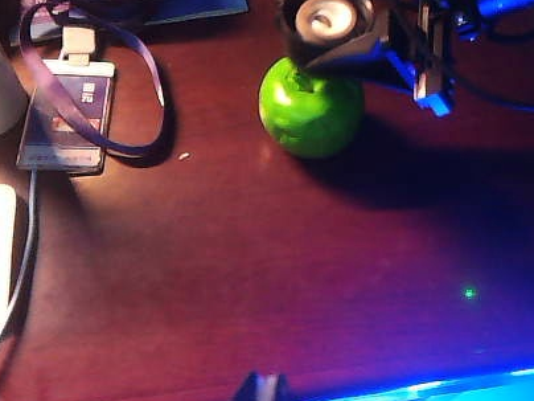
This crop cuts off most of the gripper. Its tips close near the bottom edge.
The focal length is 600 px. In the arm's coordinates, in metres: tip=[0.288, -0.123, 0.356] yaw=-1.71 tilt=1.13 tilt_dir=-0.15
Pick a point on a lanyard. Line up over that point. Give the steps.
Lanyard: at (68, 110)
Going straight down, the gripper lands: below the image
Offset right in the image: about -0.190 m
Offset up in the image: about 0.276 m
Image right, in the arm's axes = (cos(yaw), sin(yaw)) = (cos(-1.71), sin(-1.71)) = (-0.139, -0.990)
Image up, in the arm's axes = (-sin(yaw), cos(yaw)) = (0.990, -0.139)
Move = offset right * image right + offset up * image up = -0.190 * (-0.139, -0.990) + 0.276 * (0.990, -0.139) = (0.300, 0.150) m
Goal = tip + move = (0.288, -0.123) + (0.300, 0.150) = (0.588, 0.027) m
Length of the move = sqrt(0.300^2 + 0.150^2) = 0.335 m
Lined up to begin with (within 0.02 m)? 0.335 >= 0.02, so no
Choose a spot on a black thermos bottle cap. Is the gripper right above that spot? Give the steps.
Black thermos bottle cap: at (324, 20)
Going straight down, the gripper lands: below the image
Offset right in the image: about 0.011 m
Offset up in the image: about 0.278 m
Image right, in the arm's axes = (cos(yaw), sin(yaw)) = (cos(-1.71), sin(-1.71)) = (-0.139, -0.990)
Image up, in the arm's axes = (-sin(yaw), cos(yaw)) = (0.990, -0.139)
Move = offset right * image right + offset up * image up = 0.011 * (-0.139, -0.990) + 0.278 * (0.990, -0.139) = (0.274, -0.050) m
Goal = tip + move = (0.288, -0.123) + (0.274, -0.050) = (0.562, -0.173) m
Length of the move = sqrt(0.274^2 + (-0.050)^2) = 0.279 m
Lined up (within 0.02 m)? 0.279 >= 0.02, so no
